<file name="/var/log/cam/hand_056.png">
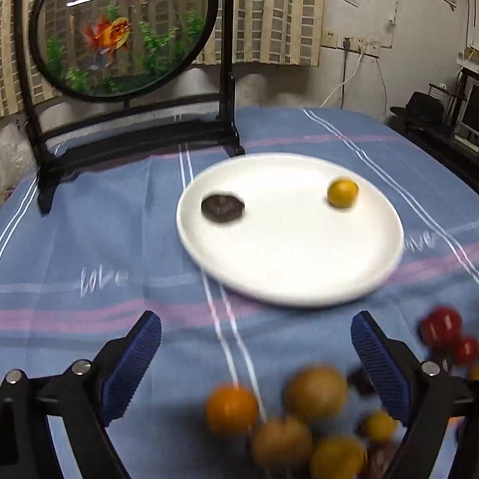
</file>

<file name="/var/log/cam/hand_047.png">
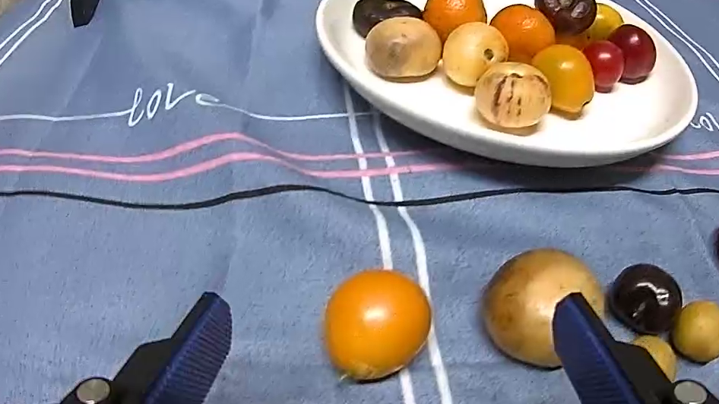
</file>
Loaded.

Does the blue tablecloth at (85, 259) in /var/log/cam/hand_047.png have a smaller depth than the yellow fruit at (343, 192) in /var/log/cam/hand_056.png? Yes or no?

yes

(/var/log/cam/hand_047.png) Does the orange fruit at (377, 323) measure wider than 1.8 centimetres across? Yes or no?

yes

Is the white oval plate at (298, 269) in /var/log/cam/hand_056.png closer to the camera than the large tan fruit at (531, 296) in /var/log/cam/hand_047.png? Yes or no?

no

